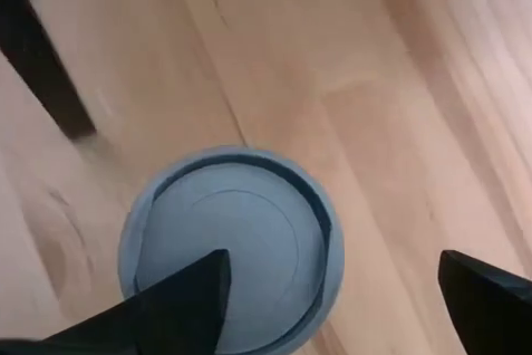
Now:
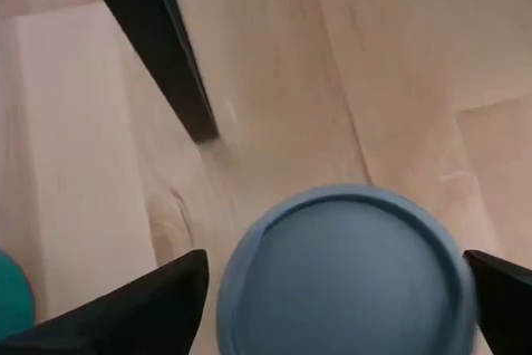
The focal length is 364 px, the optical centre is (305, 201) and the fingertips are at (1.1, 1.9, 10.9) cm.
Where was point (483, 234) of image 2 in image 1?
[355, 195]
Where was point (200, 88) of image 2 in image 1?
[68, 79]
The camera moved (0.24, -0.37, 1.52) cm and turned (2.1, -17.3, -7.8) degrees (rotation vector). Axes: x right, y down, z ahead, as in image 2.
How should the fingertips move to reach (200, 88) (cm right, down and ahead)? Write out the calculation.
Match in image 1: (68, 79)
Lens distortion: small, but the parallax is too slight for a reliable depth
Estimated depth ≈ 11.2 cm
Right of the camera = (x - centre x) · depth / focal length = (200 - 305) · 11.2 / 364 = -3.2 cm
Down from the camera = (y - centre y) · depth / focal length = (88 - 201) · 11.2 / 364 = -3.5 cm
Offset = (right, down, depth) - fingertips = (-3.2, -3.5, 11.2) - (1.1, 1.9, 10.9) = (-4.3, -5.4, 0.3) cm
Between the fingers? no
